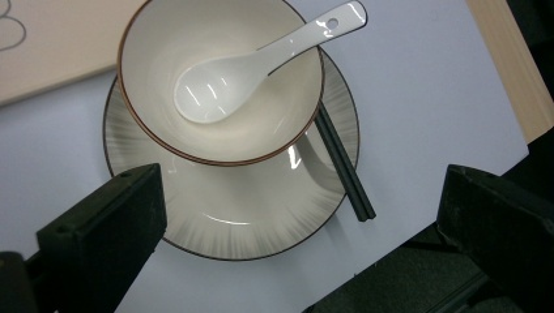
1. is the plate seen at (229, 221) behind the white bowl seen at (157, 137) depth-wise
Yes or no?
Yes.
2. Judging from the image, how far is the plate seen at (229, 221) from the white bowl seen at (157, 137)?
Roughly 3.6 in in a straight line.
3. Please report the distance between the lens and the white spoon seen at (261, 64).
Approximately 7.3 in.
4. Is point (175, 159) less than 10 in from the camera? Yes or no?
Yes.
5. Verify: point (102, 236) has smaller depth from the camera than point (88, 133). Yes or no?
Yes.
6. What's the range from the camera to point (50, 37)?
Roughly 8.0 in from the viewpoint.
